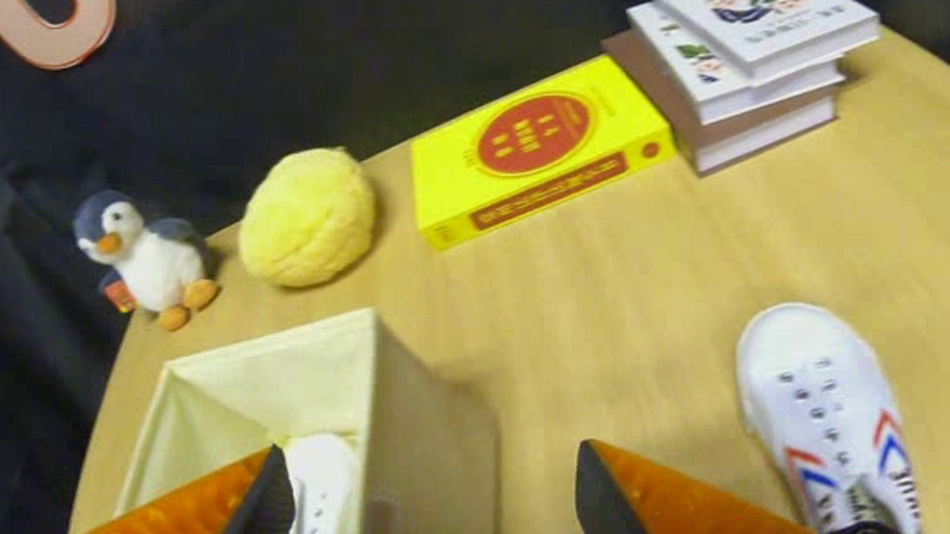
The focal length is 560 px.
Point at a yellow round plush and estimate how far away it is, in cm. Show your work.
Pixel: (309, 219)
Edges: (243, 218), (377, 218)
Size in pixels = 377 - 243 = 134 px
Real size: about 14.7 cm
Distance from the camera = focal length * real size / size in pixels = 560 * 14.7 / 134 = 61.4 cm
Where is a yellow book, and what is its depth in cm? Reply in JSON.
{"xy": [534, 145], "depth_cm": 55.5}
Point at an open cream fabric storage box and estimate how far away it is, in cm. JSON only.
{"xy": [408, 497], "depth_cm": 24.4}
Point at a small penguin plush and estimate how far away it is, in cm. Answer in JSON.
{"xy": [147, 258], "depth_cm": 68.0}
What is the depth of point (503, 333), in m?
0.456
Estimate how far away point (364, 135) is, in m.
0.872
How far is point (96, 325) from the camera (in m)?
1.077
